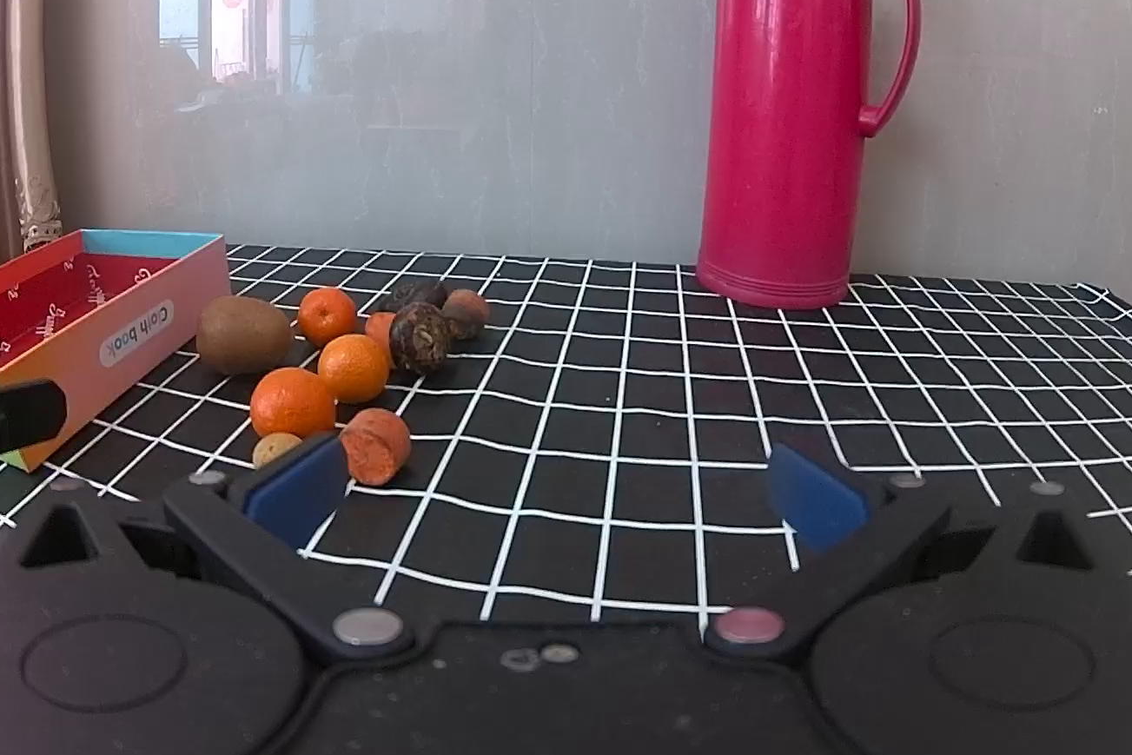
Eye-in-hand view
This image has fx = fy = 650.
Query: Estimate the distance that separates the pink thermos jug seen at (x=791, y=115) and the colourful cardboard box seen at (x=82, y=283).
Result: ~592 millimeters
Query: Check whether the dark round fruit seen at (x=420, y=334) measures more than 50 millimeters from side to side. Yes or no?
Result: no
